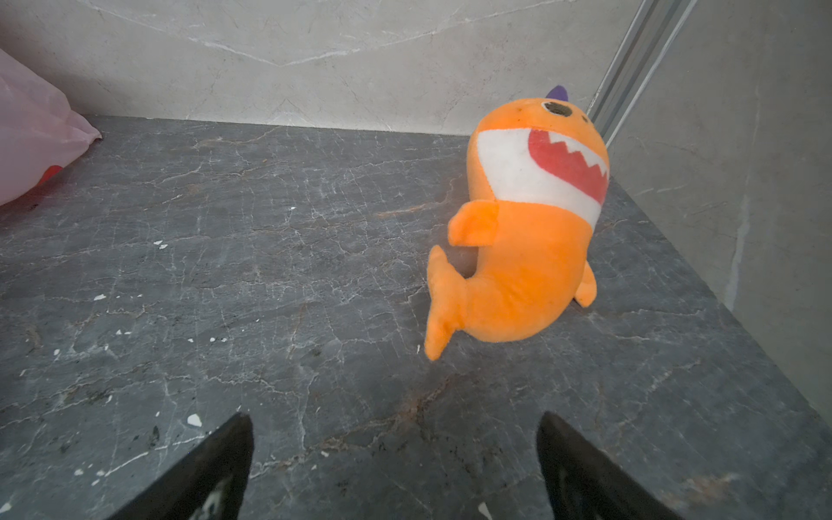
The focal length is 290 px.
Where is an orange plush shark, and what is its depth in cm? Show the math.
Location: (527, 225)
Endpoints: (505, 342), (532, 98)
Size in pixels = √((532 − 505)² + (342 − 98)²) = 245 px
Physical size ≈ 17.6 cm
Depth = focal length × physical size ÷ size in pixels = 290 × 17.6 ÷ 245 = 20.8 cm
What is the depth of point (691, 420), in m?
0.182
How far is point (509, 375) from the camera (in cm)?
19.2
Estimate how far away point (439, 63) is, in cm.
37.6
